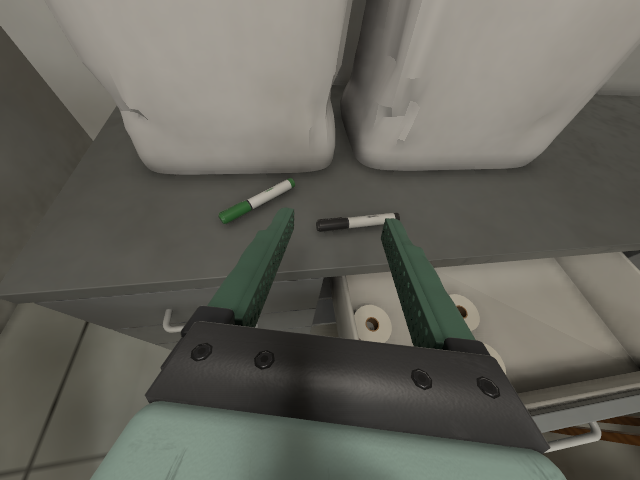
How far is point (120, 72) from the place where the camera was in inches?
10.96

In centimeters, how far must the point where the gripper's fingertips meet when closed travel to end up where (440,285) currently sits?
8.4

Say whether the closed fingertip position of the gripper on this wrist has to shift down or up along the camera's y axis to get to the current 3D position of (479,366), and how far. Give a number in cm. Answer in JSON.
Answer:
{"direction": "down", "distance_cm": 4.3}

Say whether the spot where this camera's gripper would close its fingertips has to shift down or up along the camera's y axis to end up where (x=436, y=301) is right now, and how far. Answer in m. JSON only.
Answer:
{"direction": "down", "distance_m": 0.036}

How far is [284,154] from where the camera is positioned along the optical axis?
1.277 feet

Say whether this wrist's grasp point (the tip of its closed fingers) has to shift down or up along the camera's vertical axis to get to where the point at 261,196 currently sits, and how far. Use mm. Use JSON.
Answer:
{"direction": "up", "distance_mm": 58}

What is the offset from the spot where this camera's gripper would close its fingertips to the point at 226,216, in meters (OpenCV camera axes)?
(-0.151, -0.023, 0.174)

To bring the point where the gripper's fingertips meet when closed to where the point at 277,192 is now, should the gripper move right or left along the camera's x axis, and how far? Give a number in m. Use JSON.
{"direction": "left", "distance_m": 0.084}

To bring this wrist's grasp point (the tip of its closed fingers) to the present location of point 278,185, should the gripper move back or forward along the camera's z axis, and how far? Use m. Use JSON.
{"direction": "forward", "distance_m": 0.217}

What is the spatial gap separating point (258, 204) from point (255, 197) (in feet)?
0.038

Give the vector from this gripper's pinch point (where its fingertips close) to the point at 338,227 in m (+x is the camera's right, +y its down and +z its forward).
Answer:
(0.015, -0.007, 0.187)

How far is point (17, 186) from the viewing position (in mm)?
1291

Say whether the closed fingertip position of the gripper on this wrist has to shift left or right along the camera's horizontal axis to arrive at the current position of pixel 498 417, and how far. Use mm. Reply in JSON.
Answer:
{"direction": "right", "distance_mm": 24}

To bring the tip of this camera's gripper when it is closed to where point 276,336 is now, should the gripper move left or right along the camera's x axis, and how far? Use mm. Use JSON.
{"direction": "left", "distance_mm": 25}

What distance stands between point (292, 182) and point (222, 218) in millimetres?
130

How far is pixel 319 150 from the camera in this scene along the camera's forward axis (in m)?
0.400

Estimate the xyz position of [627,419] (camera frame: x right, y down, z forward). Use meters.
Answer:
(1.415, 0.826, 1.062)

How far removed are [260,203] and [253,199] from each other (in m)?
0.013

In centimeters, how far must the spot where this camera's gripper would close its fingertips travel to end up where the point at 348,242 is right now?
19.0

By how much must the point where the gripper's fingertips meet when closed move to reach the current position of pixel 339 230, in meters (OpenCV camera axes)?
(0.018, -0.003, 0.198)
